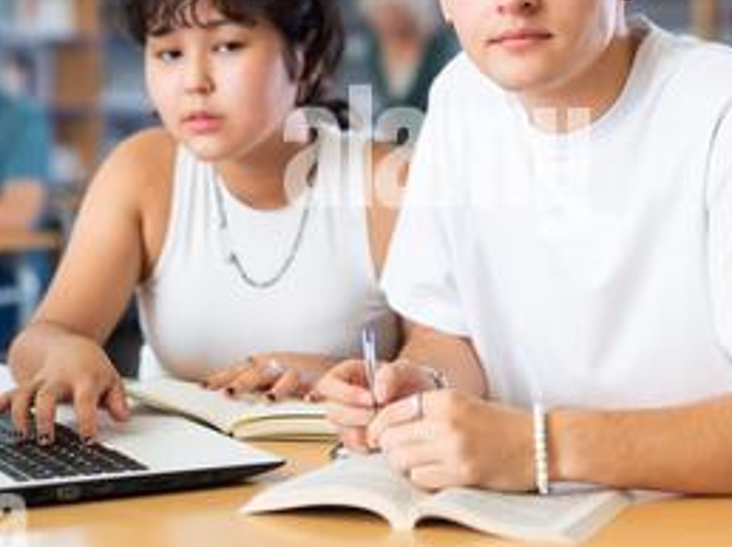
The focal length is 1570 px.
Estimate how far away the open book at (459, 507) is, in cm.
103.7
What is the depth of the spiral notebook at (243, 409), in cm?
136.6
